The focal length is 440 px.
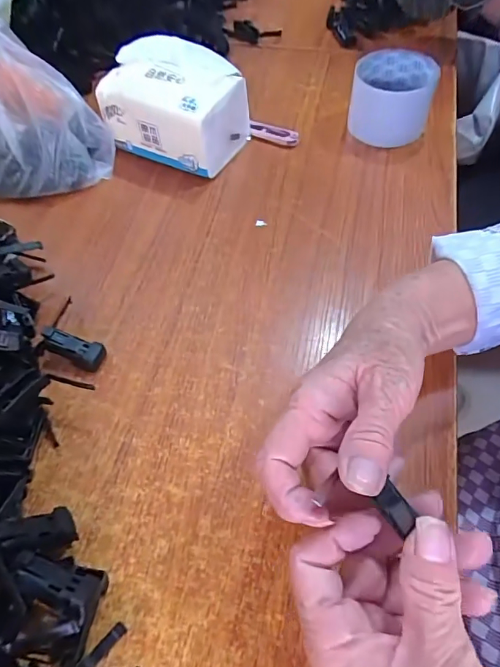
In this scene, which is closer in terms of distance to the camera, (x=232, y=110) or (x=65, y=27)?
(x=232, y=110)

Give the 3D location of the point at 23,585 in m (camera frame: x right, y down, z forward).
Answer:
(-0.120, 0.133, 0.234)

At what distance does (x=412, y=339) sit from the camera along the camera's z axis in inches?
9.13

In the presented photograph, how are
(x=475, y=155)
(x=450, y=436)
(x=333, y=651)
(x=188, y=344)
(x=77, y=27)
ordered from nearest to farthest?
(x=333, y=651)
(x=450, y=436)
(x=188, y=344)
(x=77, y=27)
(x=475, y=155)

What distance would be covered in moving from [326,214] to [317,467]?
282 millimetres

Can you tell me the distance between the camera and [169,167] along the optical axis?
0.47 metres

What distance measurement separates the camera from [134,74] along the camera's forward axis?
43.0 centimetres

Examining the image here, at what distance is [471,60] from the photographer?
72.9cm

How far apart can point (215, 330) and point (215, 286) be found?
46 mm

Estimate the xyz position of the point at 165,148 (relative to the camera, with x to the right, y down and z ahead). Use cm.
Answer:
(-8.6, -19.0, 45.2)

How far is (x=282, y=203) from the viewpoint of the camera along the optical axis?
0.44 m

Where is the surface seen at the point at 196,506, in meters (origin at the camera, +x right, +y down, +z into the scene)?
(-0.036, 0.115, 0.293)

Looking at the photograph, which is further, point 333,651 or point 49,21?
point 49,21

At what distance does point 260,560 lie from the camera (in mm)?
274

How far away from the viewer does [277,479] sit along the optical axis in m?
0.20

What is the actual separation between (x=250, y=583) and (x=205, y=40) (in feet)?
2.22

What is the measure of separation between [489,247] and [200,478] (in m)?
0.24

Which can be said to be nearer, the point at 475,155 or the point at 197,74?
the point at 197,74

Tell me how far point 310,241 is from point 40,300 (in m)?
0.25

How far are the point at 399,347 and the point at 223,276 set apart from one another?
0.20m

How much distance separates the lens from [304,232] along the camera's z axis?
16.61 inches

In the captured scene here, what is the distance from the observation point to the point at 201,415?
32.6cm

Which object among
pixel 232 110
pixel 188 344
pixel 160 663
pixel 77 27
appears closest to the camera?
pixel 160 663
